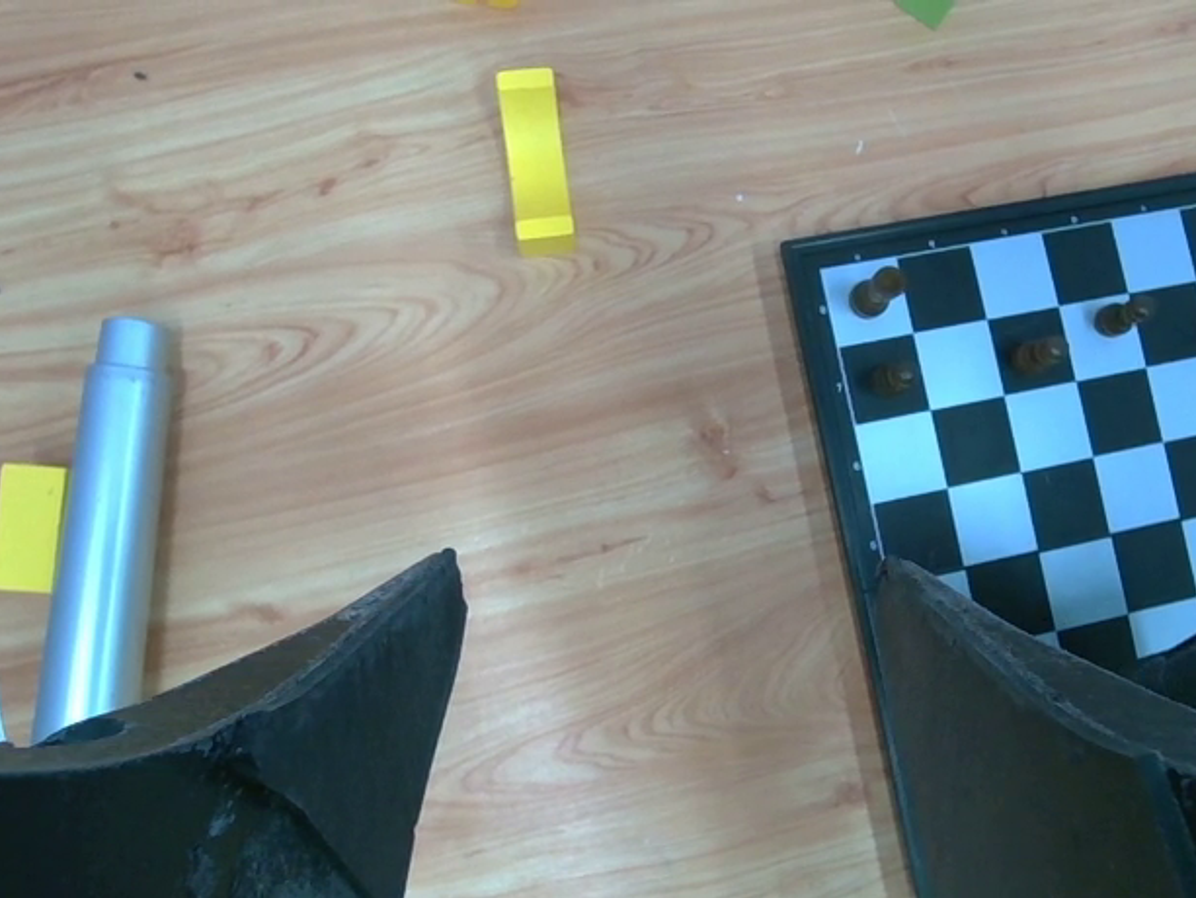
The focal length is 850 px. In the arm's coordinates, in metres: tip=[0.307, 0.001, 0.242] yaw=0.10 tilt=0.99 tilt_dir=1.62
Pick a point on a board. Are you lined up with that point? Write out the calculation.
Board: pixel (1083, 487)
Where the gripper would land if it went straight down: (632, 567)
Gap right in the image ≈ 0.204 m
Gap up in the image ≈ 0.037 m
Image right, in the arm's axes = (cos(yaw), sin(yaw)) = (cos(0.10), sin(0.10)) = (0.995, 0.100)
Image up, in the arm's axes = (-sin(yaw), cos(yaw)) = (-0.100, 0.995)
Move = gap right · image right + gap up · image up = 0.204 · (0.995, 0.100) + 0.037 · (-0.100, 0.995) = (0.199, 0.057) m
New position = tip + move = (0.307, 0.001) + (0.199, 0.057) = (0.506, 0.058) m
Distance to move = √(0.199² + 0.057²) = 0.207 m
Lined up (within 0.02 m)? 0.207 ≥ 0.02, so no
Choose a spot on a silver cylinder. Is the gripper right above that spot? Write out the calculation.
Silver cylinder: pixel (112, 506)
Where the gripper would land if it went straight down: (632, 567)
Gap right in the image ≈ -0.207 m
Gap up in the image ≈ 0.022 m
Image right, in the arm's axes = (cos(yaw), sin(yaw)) = (cos(0.10), sin(0.10)) = (0.995, 0.100)
Image up, in the arm's axes = (-sin(yaw), cos(yaw)) = (-0.100, 0.995)
Move = gap right · image right + gap up · image up = -0.207 · (0.995, 0.100) + 0.022 · (-0.100, 0.995) = (-0.208, 0.001) m
New position = tip + move = (0.307, 0.001) + (-0.208, 0.001) = (0.099, 0.002) m
Distance to move = √((-0.208)² + 0.001²) = 0.208 m
Lined up (within 0.02 m)? 0.208 ≥ 0.02, so no
